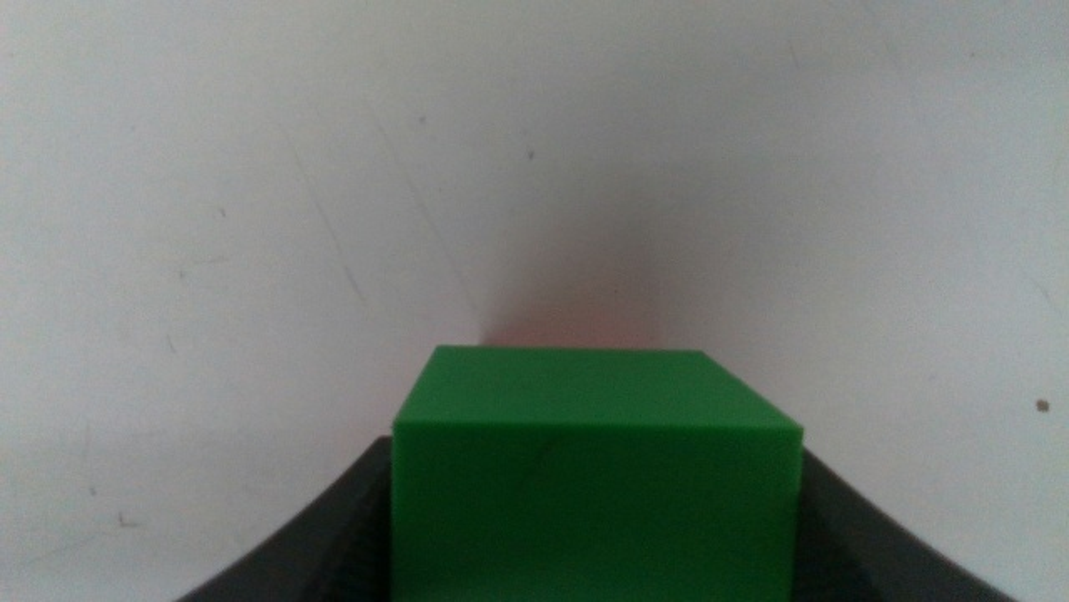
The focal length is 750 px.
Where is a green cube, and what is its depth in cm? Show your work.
Pixel: (598, 465)
Edge pixels: (393, 474), (799, 474)
Size in the image = 799 − 393 = 406 px
Actual size ≈ 5.2 cm
Distance = focal length × actual size / size in the image = 750 × 5.2 / 406 = 9.6 cm
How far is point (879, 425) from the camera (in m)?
0.20
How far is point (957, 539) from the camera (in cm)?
20.1
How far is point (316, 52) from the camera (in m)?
0.19
